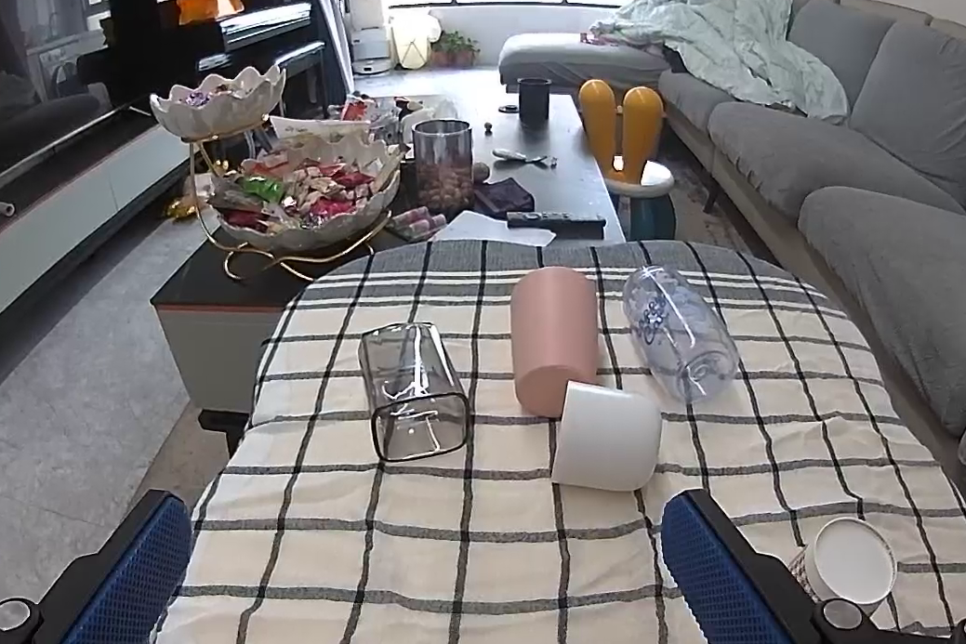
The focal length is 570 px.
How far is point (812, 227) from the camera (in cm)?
103.1
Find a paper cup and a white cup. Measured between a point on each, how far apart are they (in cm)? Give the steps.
Paper cup: at (848, 559), depth ≈ 19.8 cm
White cup: at (610, 429), depth ≈ 33.3 cm
Offset across the image ≈ 9.9 cm
Depth offset = 33.3 - 19.8 = 13.5 cm
Distance = √(offset across the image² + depth offset²) = √(9.9² + 13.5²) = 16.7 cm
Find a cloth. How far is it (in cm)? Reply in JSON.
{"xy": [729, 43], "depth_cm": 191.9}
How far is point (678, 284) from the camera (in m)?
0.44
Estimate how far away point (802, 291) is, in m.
0.53
